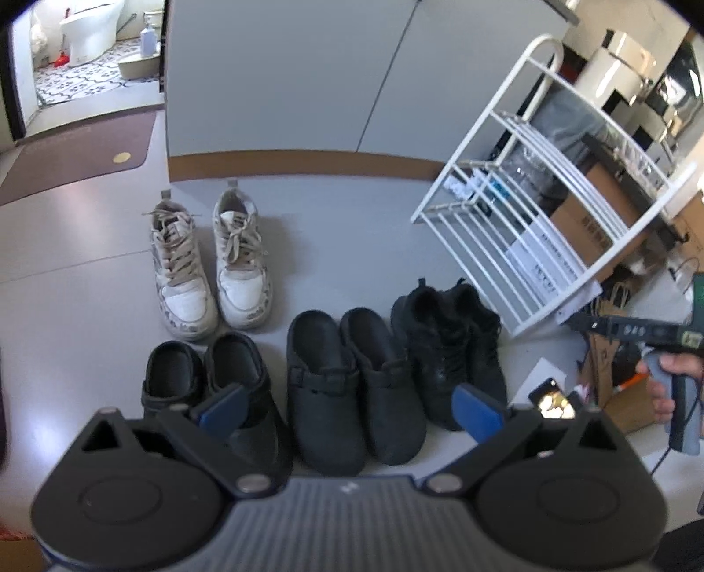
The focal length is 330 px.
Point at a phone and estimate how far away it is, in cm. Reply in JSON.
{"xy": [548, 398], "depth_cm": 64.3}
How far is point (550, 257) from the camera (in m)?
0.80
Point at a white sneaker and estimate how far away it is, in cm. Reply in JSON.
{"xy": [243, 276], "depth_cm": 55.9}
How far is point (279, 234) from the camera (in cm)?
71.7
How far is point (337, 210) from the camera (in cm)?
81.2
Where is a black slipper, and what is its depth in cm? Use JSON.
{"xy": [324, 376], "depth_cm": 47.1}
